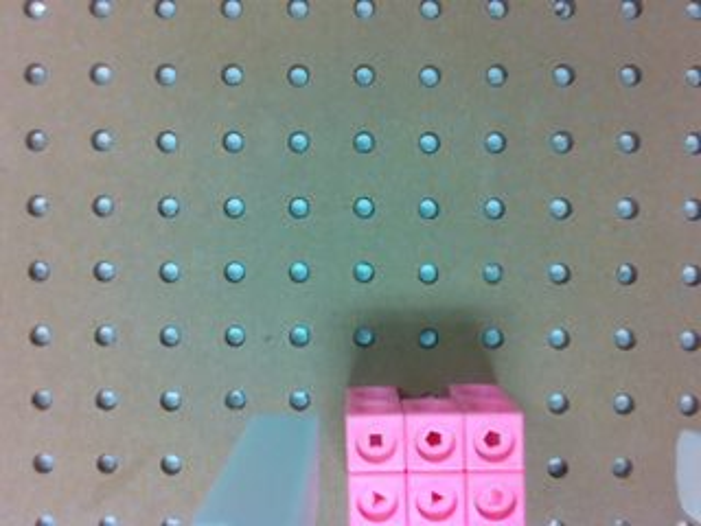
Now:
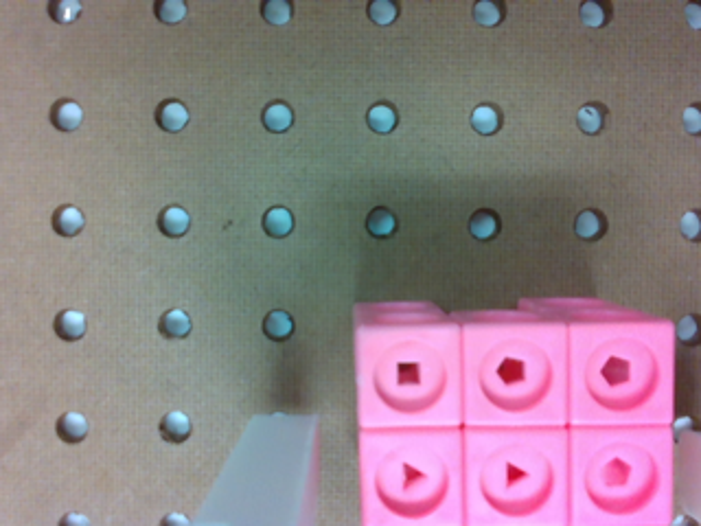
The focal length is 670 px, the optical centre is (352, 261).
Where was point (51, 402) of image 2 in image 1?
[158, 448]
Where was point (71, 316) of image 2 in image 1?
[170, 394]
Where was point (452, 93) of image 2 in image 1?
[407, 258]
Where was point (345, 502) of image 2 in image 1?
[341, 512]
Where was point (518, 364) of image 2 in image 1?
[437, 435]
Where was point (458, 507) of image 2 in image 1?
[404, 516]
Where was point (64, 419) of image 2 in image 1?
[165, 459]
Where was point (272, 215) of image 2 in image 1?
[296, 332]
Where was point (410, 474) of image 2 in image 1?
[377, 497]
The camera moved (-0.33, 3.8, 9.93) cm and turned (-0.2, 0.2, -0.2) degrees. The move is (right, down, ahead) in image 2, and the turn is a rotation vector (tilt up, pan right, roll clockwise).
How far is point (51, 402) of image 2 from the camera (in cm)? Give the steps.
Match in image 1: (158, 448)
Lens distortion: small
Without the rotation = (158, 448) rotated by (0.2, -0.2, 0.2) degrees = (155, 445)
Parallax in x = 155 - 51 = 104 px
Pixels from centre = 155 - 352 = -197 px
Depth = (focal length * move right - pixels from centre * move ahead) / parallax = (670 * (-0.33) - (-197) * 9.93) / 104 = (-221.1 - (-1956.21)) / 104 = 1735.11 / 104 = 16.7 cm
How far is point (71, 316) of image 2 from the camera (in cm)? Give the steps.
Match in image 1: (170, 394)
Lens distortion: small
Without the rotation = (170, 394) rotated by (0.2, -0.2, 0.2) degrees = (167, 391)
Parallax in x = 167 - 71 = 96 px
Pixels from centre = 167 - 352 = -185 px
Depth = (focal length * move right - pixels from centre * move ahead) / parallax = (670 * (-0.33) - (-185) * 9.93) / 96 = (-221.1 - (-1837.05)) / 96 = 1615.95 / 96 = 16.8 cm
